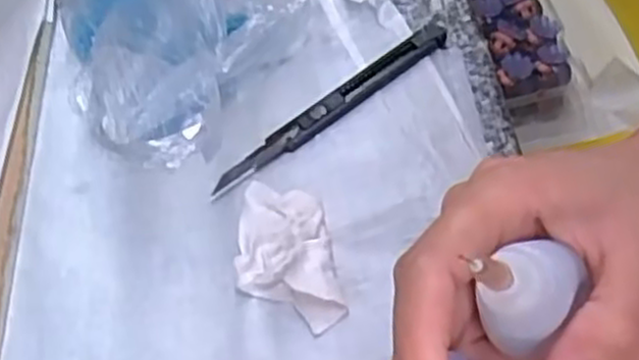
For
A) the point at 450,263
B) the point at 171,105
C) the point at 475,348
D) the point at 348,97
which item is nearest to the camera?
the point at 450,263

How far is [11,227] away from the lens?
16.81 inches

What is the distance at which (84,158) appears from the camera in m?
0.453

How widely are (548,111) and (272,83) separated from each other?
0.665 metres

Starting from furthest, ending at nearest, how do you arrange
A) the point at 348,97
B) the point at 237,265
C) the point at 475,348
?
the point at 348,97
the point at 237,265
the point at 475,348

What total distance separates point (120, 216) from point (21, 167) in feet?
0.212

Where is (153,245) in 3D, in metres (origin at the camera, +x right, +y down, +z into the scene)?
(-0.087, 0.033, 0.424)

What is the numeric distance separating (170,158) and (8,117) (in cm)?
17.6

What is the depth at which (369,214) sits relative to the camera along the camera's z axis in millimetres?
417

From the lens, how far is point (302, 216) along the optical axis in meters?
0.413

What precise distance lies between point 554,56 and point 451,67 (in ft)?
1.843

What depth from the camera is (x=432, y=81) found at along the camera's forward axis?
1.532 feet

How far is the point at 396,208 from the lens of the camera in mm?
416

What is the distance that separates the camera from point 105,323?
0.400m

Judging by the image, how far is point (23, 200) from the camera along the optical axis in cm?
44.2

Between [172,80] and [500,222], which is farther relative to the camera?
[172,80]

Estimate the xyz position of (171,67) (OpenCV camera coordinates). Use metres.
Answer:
(-0.073, -0.056, 0.392)

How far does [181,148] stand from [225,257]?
107mm

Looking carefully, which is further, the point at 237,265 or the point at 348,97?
the point at 348,97

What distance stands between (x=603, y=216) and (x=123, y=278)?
266mm

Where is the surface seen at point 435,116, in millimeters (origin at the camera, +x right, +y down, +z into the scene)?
(66, -36, 450)

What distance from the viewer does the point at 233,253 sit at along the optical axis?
0.415 meters
